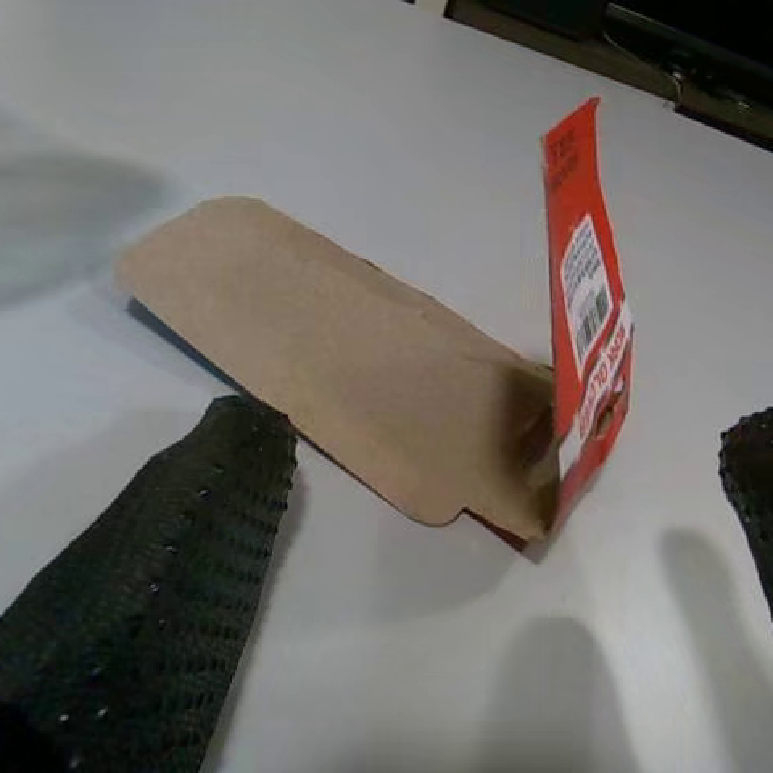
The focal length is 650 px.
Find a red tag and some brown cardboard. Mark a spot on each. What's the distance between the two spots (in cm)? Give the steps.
Red tag: at (591, 322), depth ≈ 11.6 cm
Brown cardboard: at (413, 398), depth ≈ 13.3 cm
Offset across the image ≈ 3.6 cm
Depth offset = 13.3 - 11.6 = 1.7 cm
Straight-line distance = sqrt(offset across the image^2 + depth offset^2) = sqrt(3.6^2 + 1.7^2) = 4.0 cm
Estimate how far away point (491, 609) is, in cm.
10.5
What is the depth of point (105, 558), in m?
0.06
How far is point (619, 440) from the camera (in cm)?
15.1
